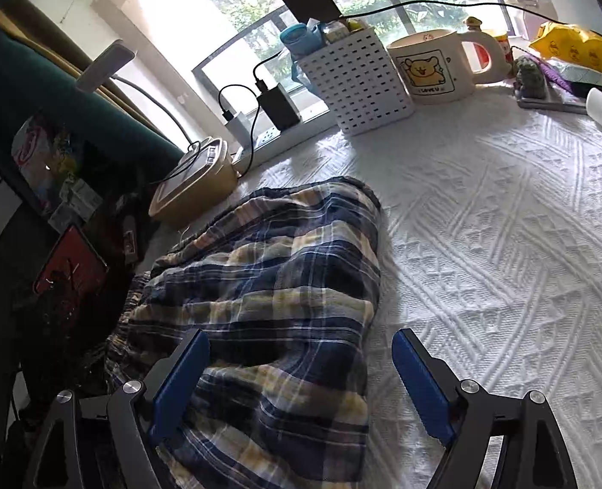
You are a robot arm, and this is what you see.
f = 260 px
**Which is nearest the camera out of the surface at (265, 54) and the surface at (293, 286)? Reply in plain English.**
The surface at (293, 286) is closer.

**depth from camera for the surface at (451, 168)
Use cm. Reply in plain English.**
Close to 18.0 centimetres.

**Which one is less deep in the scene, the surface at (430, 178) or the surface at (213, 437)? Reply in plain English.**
It looks like the surface at (213, 437) is nearer.

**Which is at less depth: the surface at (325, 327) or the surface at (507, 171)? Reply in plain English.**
the surface at (325, 327)

